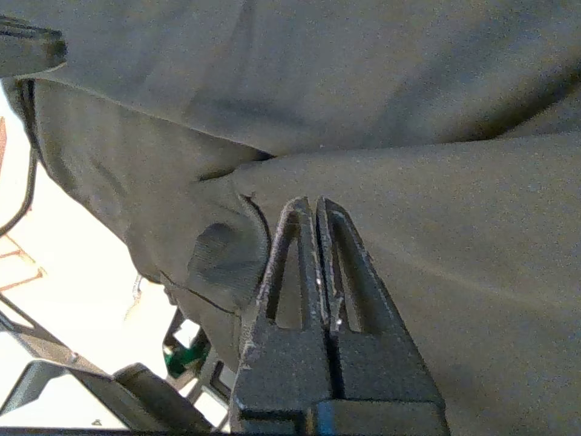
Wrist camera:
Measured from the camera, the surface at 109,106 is 28.3 cm away.
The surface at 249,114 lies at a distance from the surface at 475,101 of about 12.0 cm.
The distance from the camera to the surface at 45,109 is 31.9 cm.
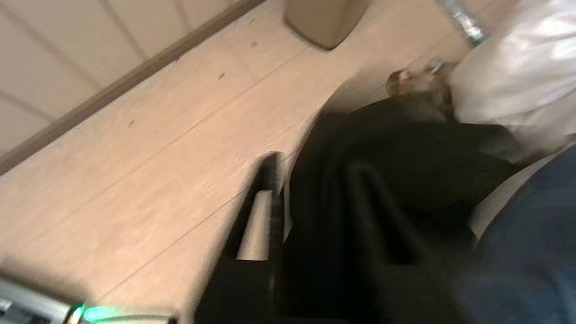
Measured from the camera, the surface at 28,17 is 56.2 cm away.
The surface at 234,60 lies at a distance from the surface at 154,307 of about 67.7 cm.
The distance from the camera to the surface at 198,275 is 77.3 cm.
